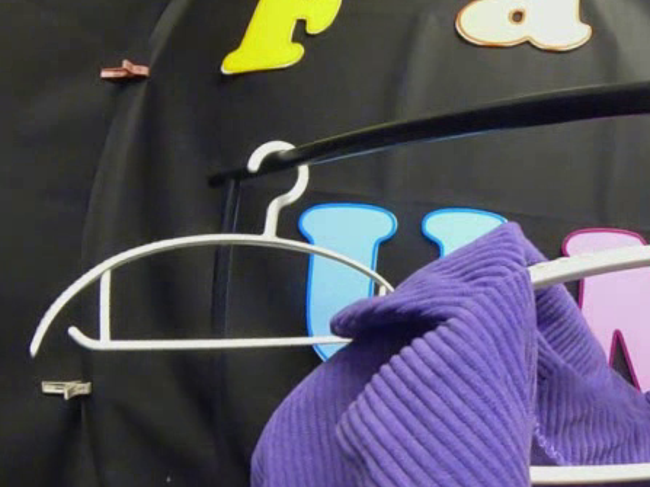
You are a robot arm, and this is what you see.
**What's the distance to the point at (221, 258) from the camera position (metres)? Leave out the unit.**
0.501

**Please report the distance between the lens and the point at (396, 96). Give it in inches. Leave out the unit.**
29.3

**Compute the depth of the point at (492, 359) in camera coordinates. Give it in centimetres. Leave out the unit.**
8.8

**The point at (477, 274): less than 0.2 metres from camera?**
yes

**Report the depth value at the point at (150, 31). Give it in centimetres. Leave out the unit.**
107.3

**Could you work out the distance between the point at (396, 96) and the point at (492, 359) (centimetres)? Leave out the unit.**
72.8

